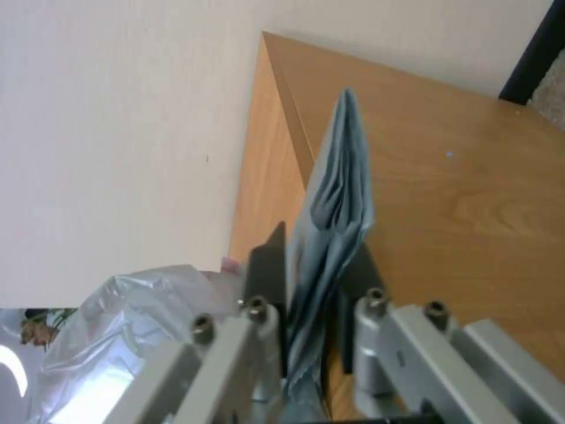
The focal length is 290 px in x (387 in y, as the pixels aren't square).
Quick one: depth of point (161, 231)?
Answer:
The range from the camera to point (161, 231) is 19.4 inches.
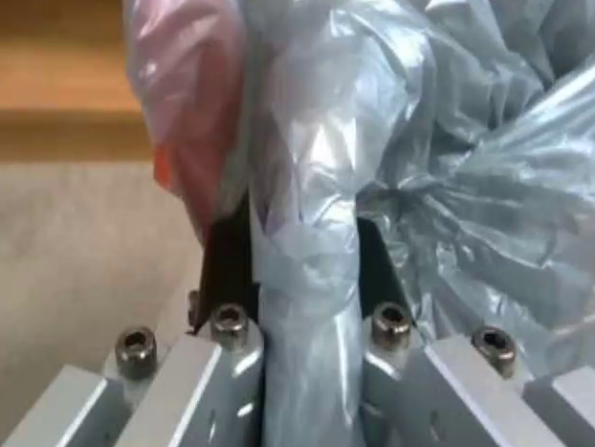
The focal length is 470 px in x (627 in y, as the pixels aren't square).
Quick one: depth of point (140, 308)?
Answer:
The range from the camera to point (140, 308) is 16.9 inches.
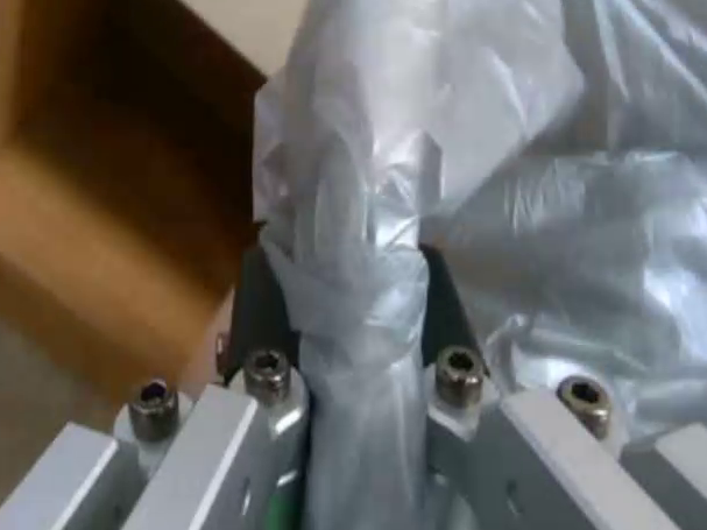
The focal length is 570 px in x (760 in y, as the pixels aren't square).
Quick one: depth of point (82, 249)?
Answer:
The range from the camera to point (82, 249) is 16.5 inches.
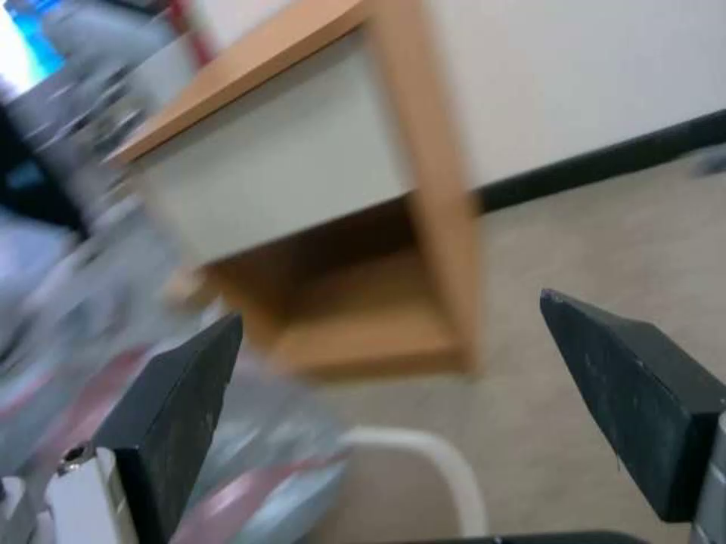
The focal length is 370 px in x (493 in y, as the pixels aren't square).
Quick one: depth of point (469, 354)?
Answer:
The range from the camera to point (469, 354) is 22.8 inches.
